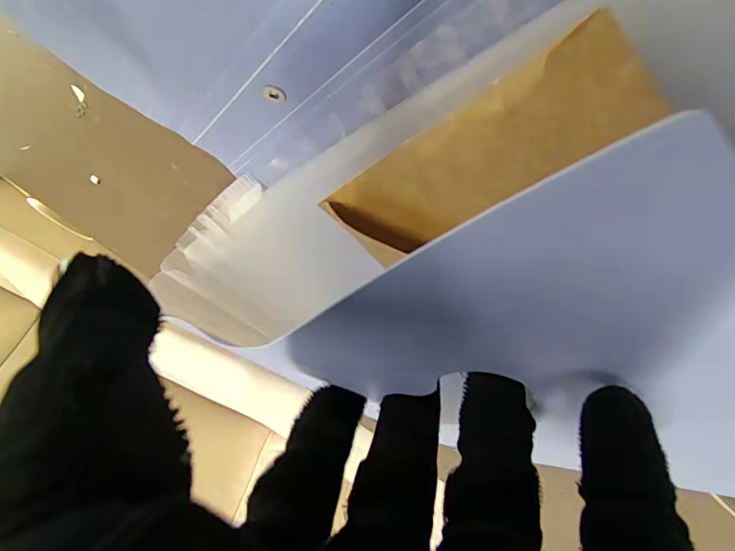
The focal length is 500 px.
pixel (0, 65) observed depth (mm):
467
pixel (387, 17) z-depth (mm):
194
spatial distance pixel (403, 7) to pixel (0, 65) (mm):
461
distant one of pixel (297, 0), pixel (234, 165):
pixel (234, 165)
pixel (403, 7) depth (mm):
188
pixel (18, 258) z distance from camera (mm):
681
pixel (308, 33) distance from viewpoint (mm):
222
